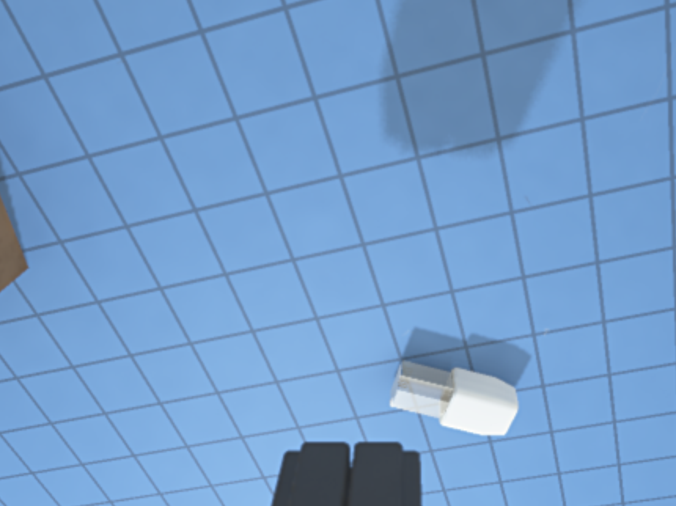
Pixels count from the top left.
Image up/down needed from the tool axis for the point at (x=363, y=101) - Up.
the plug at pixel (x=456, y=398) approach depth from the gripper tips - 4 cm.
tool tip to the point at (x=477, y=453) - 8 cm.
